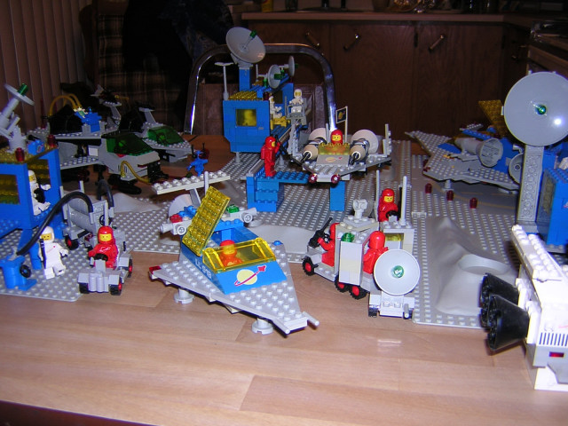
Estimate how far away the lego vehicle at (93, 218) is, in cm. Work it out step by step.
Edges: (105, 180), (70, 249)
Physical span ≈ 7.4 cm
Span in pixels = √((105 - 70)² + (249 - 180)²) = 77 px
Focal length ≈ 590 px
Depth = focal length × physical span / span in pixels = 590 × 7.4 / 77 = 56.7 cm
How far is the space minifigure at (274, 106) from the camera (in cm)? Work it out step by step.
Edges: (271, 95), (274, 118)
Physical span ≈ 3.3 cm
Span in pixels = √((274 - 271)² + (118 - 95)²) = 23 px
Depth = focal length × physical span / span in pixels = 590 × 3.3 / 23 = 84.7 cm
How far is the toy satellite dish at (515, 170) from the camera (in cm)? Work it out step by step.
Edges: (521, 153), (517, 184)
Physical span ≈ 3.2 cm
Span in pixels = √((521 - 517)² + (184 - 153)²) = 31 px
Depth = focal length × physical span / span in pixels = 590 × 3.2 / 31 = 60.9 cm
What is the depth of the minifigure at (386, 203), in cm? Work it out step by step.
Edges: (384, 188), (388, 219)
Physical span ≈ 3.0 cm
Span in pixels = √((388 - 384)² + (219 - 188)²) = 31 px
Depth = focal length × physical span / span in pixels = 590 × 3.0 / 31 = 57.1 cm
